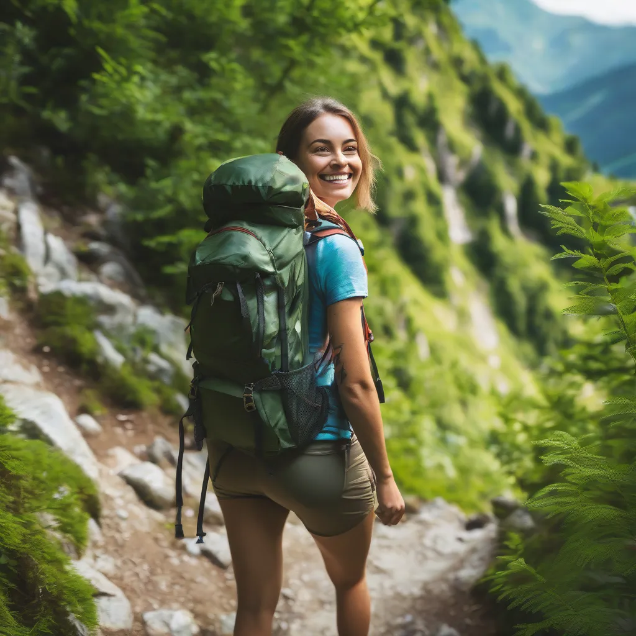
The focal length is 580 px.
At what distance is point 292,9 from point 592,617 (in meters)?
5.69

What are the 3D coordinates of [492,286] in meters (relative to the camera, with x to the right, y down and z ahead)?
(11.25, -2.07, 37.53)

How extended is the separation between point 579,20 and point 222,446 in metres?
60.5

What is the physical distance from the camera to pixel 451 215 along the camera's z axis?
38688 millimetres

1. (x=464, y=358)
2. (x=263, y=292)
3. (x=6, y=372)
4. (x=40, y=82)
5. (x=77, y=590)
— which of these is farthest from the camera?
(x=464, y=358)

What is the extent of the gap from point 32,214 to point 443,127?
35.0 m

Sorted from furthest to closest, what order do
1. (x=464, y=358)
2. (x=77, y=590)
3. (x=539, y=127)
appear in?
(x=539, y=127), (x=464, y=358), (x=77, y=590)

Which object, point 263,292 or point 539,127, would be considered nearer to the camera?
point 263,292

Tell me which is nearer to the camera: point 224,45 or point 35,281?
point 35,281

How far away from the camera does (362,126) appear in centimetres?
282

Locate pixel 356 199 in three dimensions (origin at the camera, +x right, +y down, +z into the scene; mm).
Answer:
(171, -523, 2557)

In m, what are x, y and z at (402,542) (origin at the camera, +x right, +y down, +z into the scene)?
(0.67, 1.78, 4.60)

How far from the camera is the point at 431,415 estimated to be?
8648 millimetres

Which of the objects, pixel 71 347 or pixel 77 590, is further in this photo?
pixel 71 347

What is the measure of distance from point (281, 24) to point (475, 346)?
23.3 metres

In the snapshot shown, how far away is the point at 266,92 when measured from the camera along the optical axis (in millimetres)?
6074

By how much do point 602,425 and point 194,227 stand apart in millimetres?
3950

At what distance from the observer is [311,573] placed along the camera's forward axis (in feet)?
12.7

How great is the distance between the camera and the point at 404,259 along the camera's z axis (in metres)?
29.0

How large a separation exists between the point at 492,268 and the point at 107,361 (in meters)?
36.5

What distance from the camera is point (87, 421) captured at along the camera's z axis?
407 centimetres

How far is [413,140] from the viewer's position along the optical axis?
32.2 m

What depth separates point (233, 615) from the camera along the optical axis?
3.20 meters
